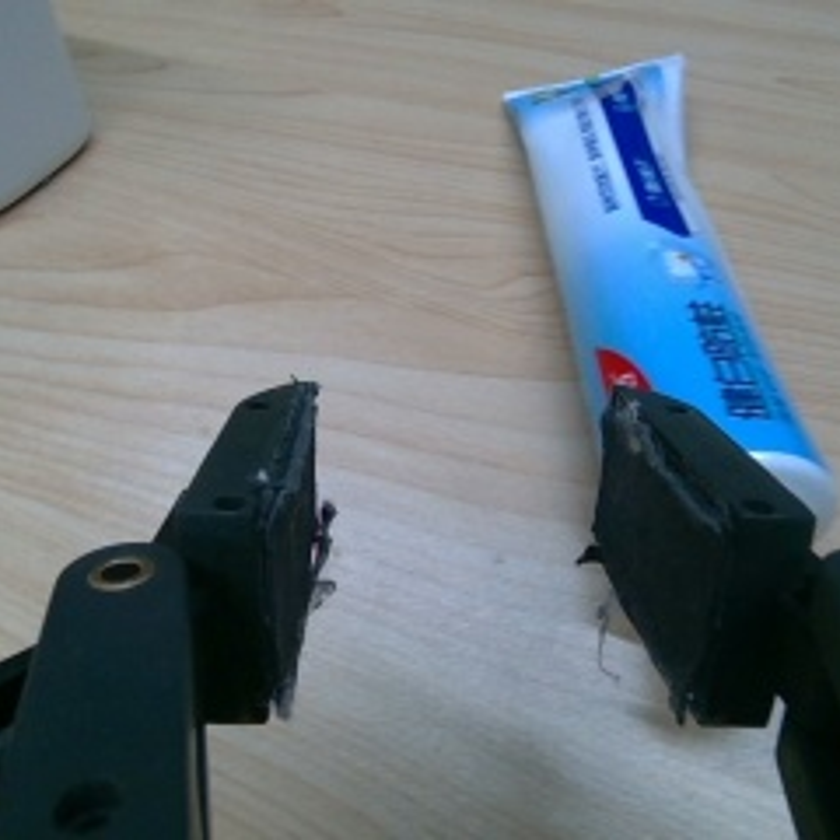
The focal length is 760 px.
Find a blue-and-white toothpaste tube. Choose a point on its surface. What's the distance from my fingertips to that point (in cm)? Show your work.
Where the fingertips would meet: pixel (457, 478), depth ≈ 11.2 cm
Blue-and-white toothpaste tube: pixel (659, 316), depth ≈ 14.9 cm
Ahead = object depth − fingertip depth = 14.9 − 11.2 = 3.7 cm
Right of the fingertips ≈ 4.3 cm
Down from the fingertips ≈ -2.9 cm
Straight-line distance = √(ahead² + right² + down²) = √(3.7² + 4.3² + (-2.9)²) = 6.4 cm
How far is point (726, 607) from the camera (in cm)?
7.6
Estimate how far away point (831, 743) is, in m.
0.068
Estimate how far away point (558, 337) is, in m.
0.192
